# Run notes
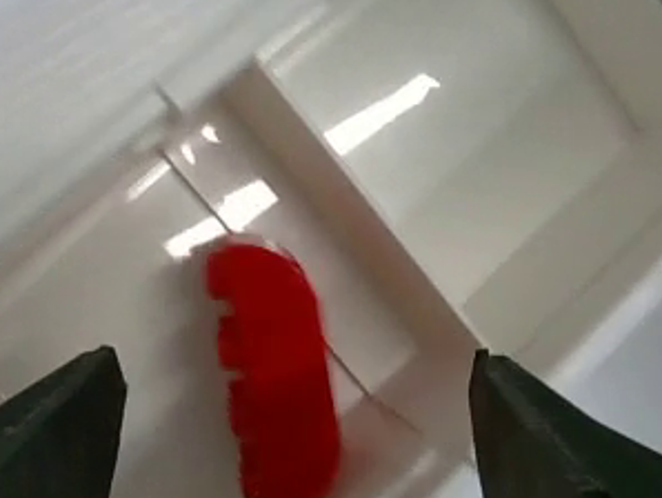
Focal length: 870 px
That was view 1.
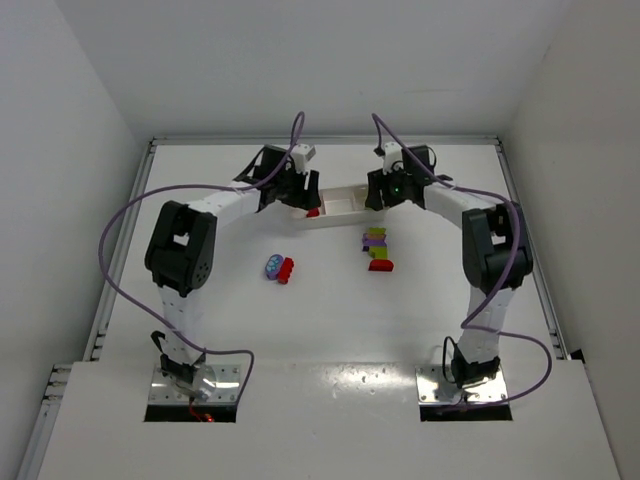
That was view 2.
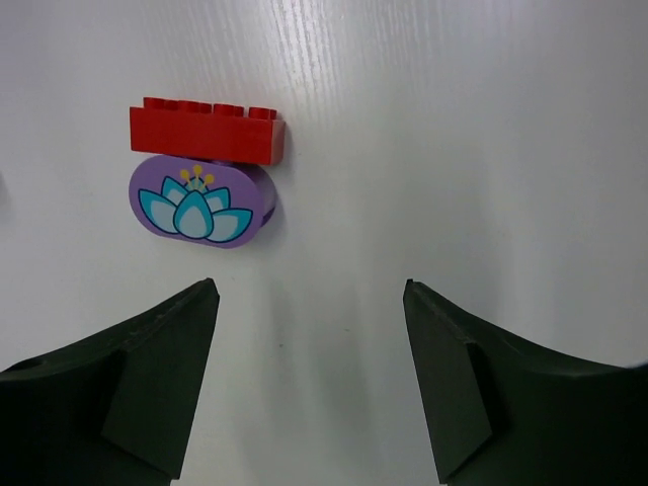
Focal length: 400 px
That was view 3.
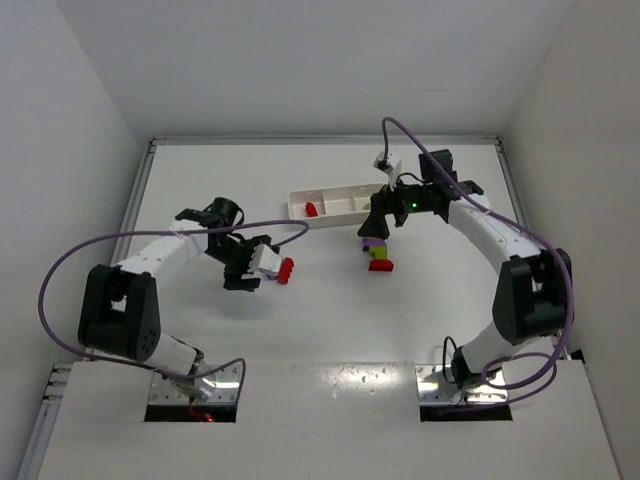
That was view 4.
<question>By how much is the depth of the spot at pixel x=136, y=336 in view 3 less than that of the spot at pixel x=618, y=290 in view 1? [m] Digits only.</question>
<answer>0.093</answer>
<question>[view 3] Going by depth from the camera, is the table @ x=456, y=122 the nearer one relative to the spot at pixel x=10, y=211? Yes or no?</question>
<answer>Yes</answer>
